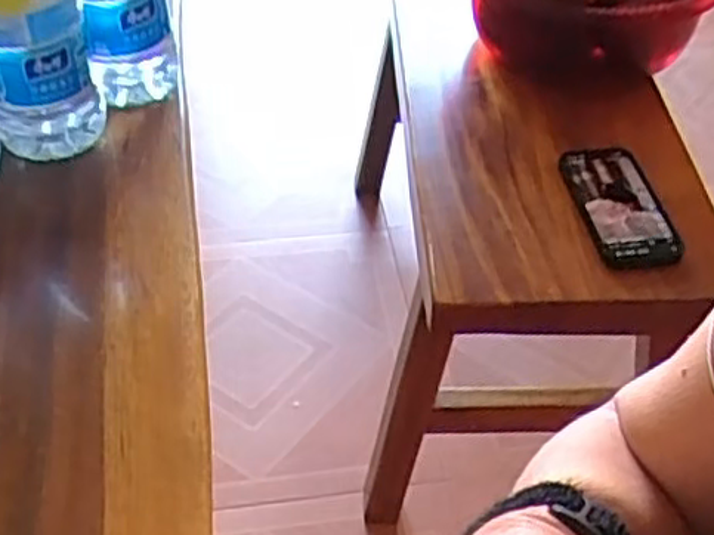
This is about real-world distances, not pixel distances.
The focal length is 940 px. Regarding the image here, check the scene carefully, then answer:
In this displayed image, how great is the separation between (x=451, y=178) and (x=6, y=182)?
52.5 cm

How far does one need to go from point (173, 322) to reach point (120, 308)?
0.028 m

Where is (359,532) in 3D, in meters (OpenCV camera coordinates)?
(0.004, 0.340, 1.201)

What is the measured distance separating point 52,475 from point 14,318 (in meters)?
0.096

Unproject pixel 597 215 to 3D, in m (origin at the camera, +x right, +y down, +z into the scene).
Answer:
(0.240, -0.052, 0.929)

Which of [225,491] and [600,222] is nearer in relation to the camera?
[600,222]

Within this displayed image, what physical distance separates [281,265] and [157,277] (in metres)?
1.075

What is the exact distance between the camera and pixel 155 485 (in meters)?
0.385

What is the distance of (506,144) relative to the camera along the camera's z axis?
1.049 meters

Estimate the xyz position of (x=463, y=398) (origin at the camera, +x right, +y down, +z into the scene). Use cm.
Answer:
(12.4, 15.3, 108.9)

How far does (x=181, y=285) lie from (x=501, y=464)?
0.848 m

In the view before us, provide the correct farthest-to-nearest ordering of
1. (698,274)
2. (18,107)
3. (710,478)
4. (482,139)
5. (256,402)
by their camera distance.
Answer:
1. (256,402)
2. (482,139)
3. (698,274)
4. (18,107)
5. (710,478)

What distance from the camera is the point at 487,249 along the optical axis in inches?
35.02

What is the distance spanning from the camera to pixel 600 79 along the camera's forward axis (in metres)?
1.068

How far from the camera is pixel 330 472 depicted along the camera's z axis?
1250 mm

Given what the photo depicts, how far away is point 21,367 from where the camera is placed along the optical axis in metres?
0.431

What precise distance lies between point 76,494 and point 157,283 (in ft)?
0.400

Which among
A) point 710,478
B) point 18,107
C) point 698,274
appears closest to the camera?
point 710,478

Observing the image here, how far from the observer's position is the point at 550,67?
1.090 m

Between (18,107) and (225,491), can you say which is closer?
(18,107)

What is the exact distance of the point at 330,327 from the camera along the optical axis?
4.749 ft

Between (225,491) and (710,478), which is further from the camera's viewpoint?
(225,491)

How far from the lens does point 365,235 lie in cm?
162.6
